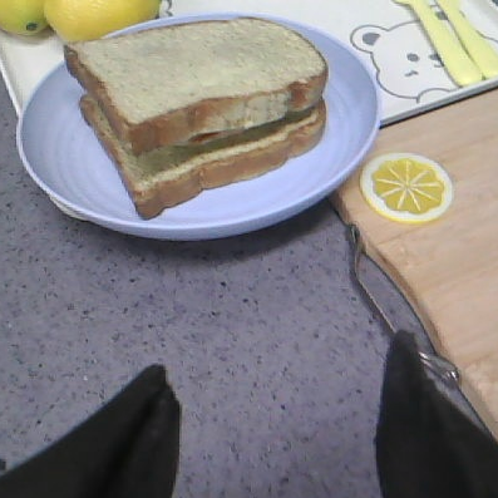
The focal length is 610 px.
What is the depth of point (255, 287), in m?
0.363
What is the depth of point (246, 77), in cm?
35.5
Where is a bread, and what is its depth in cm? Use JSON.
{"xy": [195, 69], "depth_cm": 35.8}
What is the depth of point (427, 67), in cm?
47.9
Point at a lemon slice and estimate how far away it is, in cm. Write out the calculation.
Pixel: (408, 187)
Opposite edges: (358, 184), (453, 192)
Span in pixels = sqrt((453 - 358)**2 + (192 - 184)**2) = 95 px
True span ~ 6.0 cm
Distance = focal length * true span / span in pixels = 610 * 6.0 / 95 = 38.5 cm
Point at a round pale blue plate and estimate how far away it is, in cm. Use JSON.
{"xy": [64, 151], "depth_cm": 39.6}
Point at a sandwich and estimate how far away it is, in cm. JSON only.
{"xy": [202, 119], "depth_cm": 33.6}
